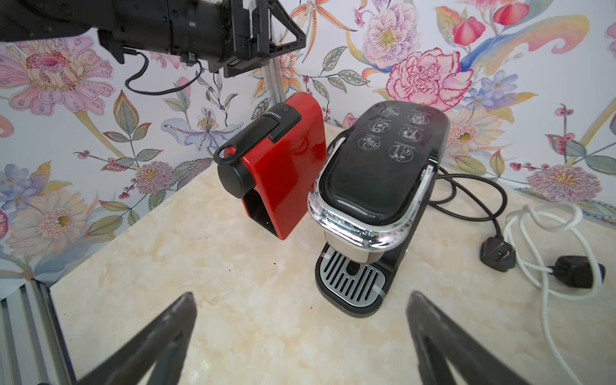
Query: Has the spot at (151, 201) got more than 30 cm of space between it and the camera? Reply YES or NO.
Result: YES.
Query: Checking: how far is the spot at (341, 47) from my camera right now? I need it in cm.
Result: Looks like 52.8 cm.
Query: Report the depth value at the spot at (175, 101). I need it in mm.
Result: 528 mm, roughly.
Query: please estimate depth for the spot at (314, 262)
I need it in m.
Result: The spot at (314, 262) sits about 0.402 m away.
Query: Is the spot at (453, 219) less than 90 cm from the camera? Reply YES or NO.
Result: YES.
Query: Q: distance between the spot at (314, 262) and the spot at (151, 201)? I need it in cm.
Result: My estimate is 46.9 cm.
